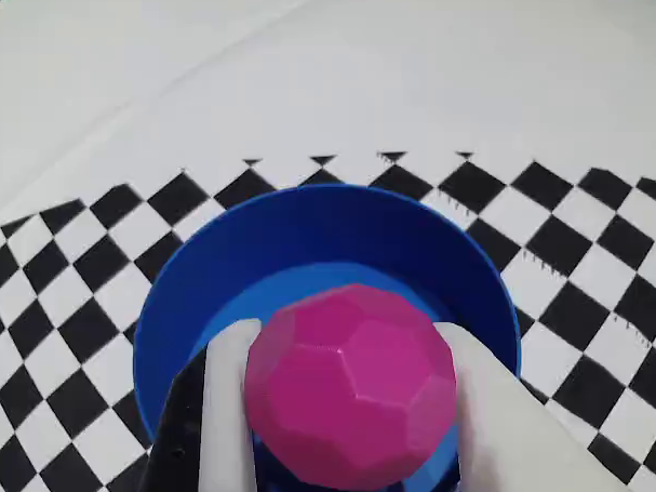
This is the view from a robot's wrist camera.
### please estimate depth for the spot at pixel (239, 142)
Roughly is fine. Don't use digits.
Twenty-four centimetres

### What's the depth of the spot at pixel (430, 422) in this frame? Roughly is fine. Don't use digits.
Eight centimetres

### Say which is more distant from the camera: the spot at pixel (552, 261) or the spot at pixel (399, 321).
The spot at pixel (552, 261)

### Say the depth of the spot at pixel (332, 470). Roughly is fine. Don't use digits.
Nine centimetres

